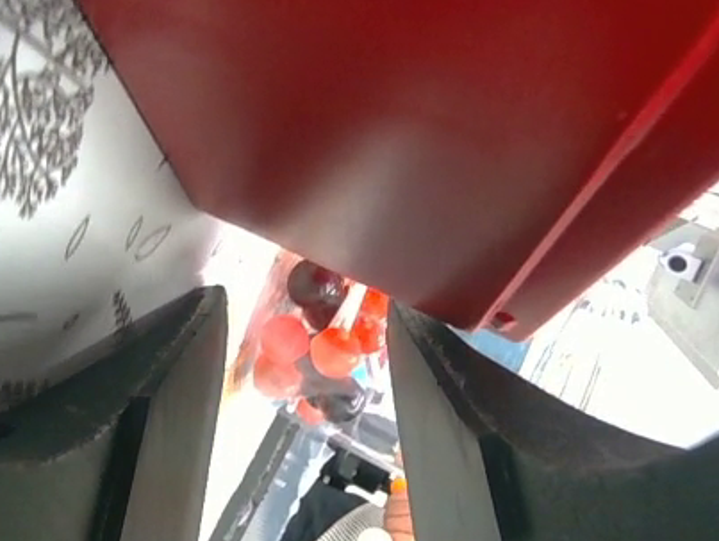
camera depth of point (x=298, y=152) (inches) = 3
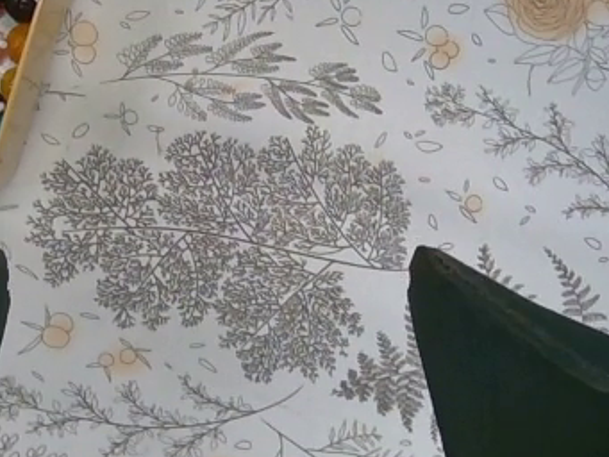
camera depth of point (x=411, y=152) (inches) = 12
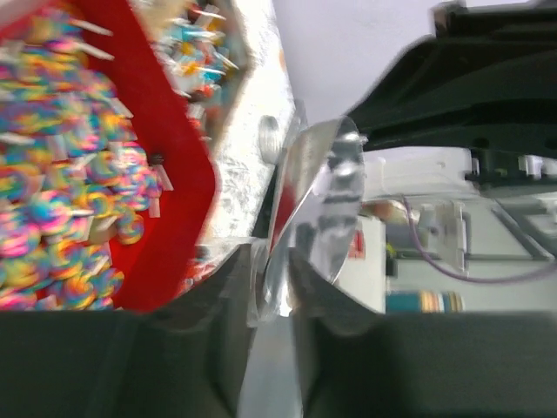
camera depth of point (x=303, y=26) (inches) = 28
